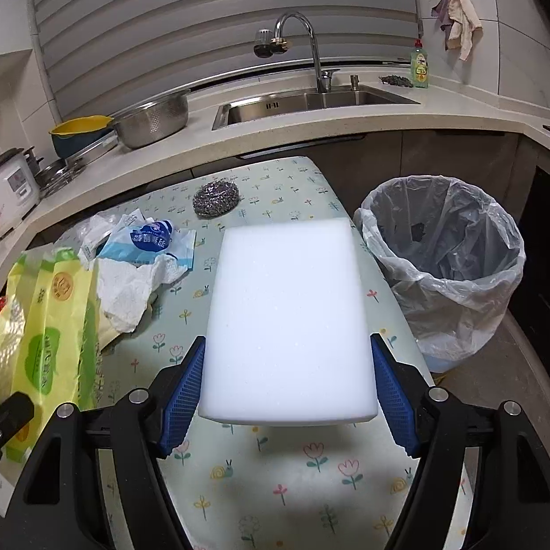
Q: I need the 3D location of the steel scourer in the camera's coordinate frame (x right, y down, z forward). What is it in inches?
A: (-4.3, -4.3, 15.7)
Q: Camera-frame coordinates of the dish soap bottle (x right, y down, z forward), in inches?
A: (20.7, -32.1, 30.6)
